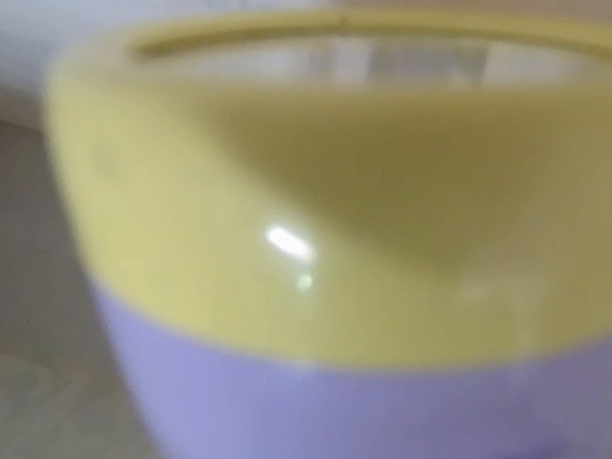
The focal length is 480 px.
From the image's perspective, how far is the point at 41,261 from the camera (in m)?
0.193

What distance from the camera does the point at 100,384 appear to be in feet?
0.639

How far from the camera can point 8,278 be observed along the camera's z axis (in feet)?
0.634

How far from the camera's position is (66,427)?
7.19 inches

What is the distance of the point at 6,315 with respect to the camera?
0.194 metres

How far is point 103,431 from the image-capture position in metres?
0.184
